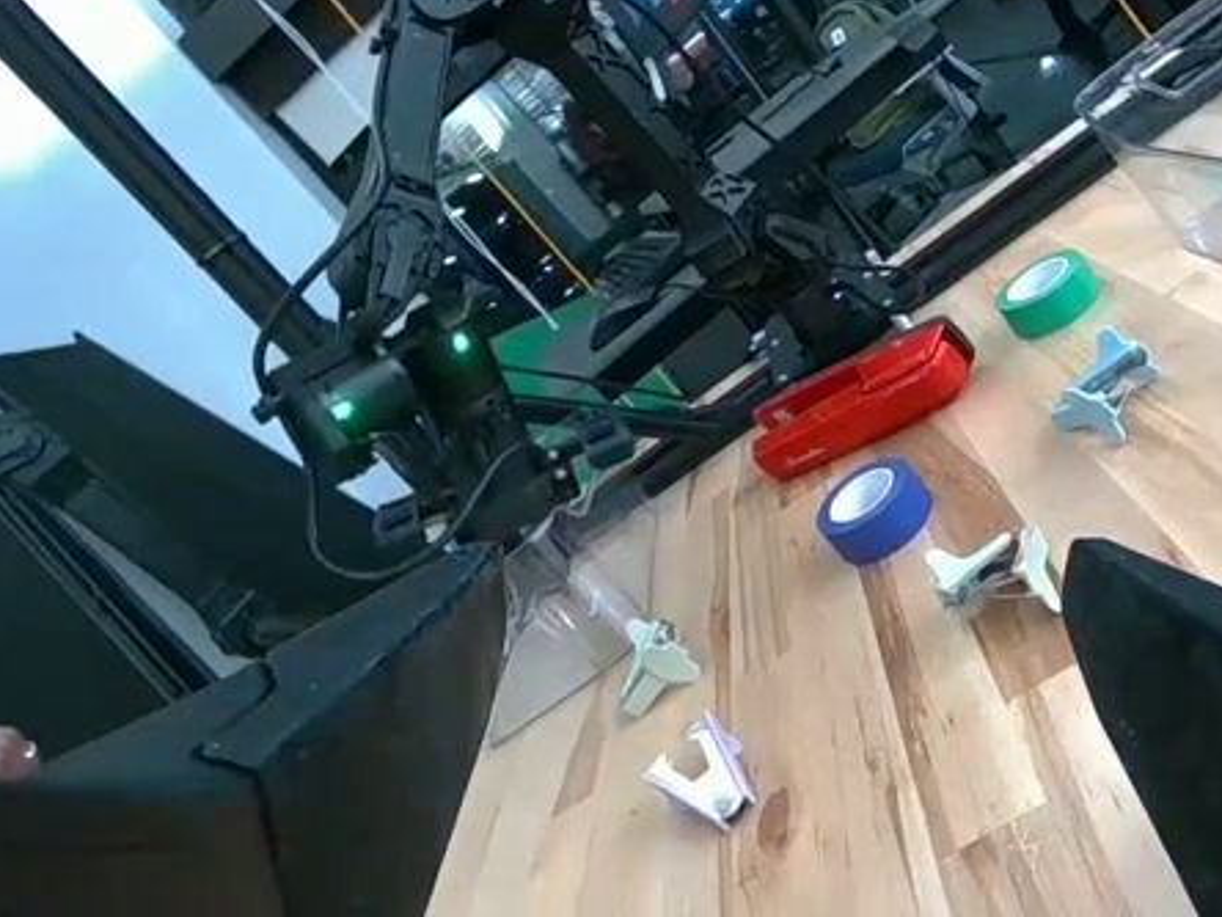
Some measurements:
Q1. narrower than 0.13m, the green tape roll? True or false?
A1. true

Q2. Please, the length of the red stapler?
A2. Approximately 0.169m.

